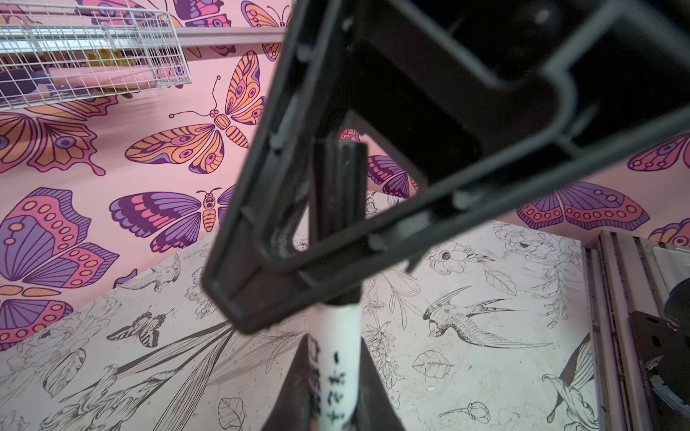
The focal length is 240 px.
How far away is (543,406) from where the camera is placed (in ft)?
0.924

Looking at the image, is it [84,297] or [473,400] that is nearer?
[473,400]

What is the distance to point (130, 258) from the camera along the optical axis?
1.585 ft

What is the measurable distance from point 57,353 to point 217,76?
1.821 ft

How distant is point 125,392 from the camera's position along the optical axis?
1.003 ft

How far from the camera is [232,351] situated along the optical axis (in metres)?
0.344

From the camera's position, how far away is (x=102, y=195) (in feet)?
1.404

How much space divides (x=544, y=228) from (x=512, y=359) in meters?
0.357

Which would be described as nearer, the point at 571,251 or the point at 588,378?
the point at 588,378

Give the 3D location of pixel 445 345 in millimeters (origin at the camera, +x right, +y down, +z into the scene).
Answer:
(134, 163, 340)

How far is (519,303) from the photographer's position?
1.271 ft

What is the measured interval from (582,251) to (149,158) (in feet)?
2.783

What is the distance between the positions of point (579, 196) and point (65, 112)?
3.054ft

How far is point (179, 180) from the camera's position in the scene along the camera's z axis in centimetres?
52.9

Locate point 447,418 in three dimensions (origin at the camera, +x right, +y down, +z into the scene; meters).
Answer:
(0.110, 0.205, 0.275)

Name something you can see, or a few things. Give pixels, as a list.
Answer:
- black cap [342, 178]

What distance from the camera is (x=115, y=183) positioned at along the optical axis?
439 millimetres
